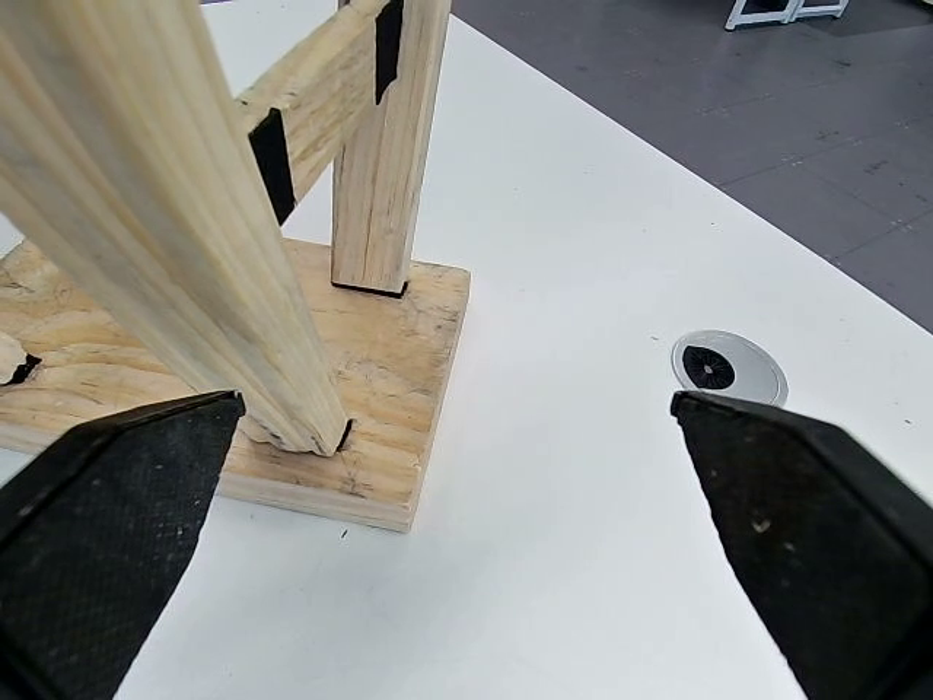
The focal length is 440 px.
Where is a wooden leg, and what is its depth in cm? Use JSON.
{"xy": [131, 175], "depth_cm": 6.8}
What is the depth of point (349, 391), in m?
0.190
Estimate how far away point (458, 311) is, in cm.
22.0
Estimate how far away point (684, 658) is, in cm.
15.8
